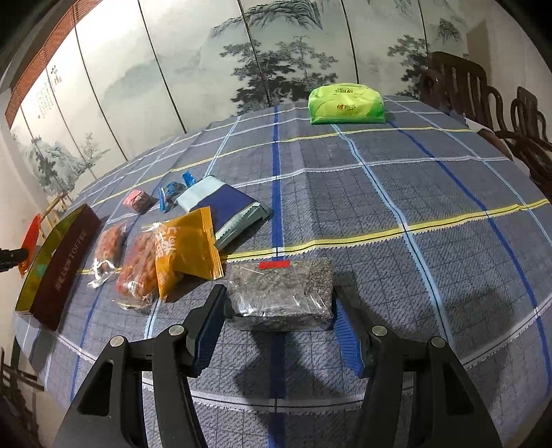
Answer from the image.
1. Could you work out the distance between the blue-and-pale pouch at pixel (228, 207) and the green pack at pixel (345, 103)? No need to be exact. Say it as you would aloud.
two hundred seventy-four millimetres
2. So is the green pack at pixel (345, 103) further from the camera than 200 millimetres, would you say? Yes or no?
yes
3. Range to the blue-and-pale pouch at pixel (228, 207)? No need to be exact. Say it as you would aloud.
one hundred ninety-three millimetres
